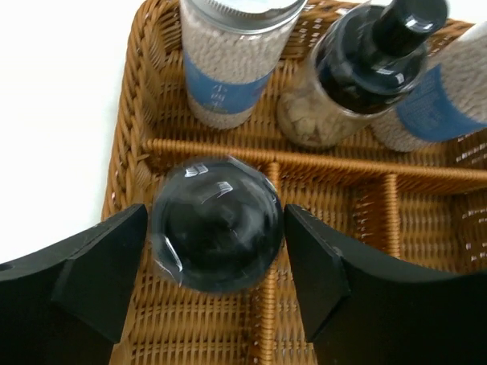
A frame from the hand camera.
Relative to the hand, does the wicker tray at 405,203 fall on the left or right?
right
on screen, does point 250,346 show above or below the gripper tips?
below
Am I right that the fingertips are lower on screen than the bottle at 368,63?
yep
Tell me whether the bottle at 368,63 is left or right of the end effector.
right
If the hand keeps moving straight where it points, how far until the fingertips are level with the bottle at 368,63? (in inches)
approx. 2.6 inches
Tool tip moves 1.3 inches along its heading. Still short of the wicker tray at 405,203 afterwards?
yep
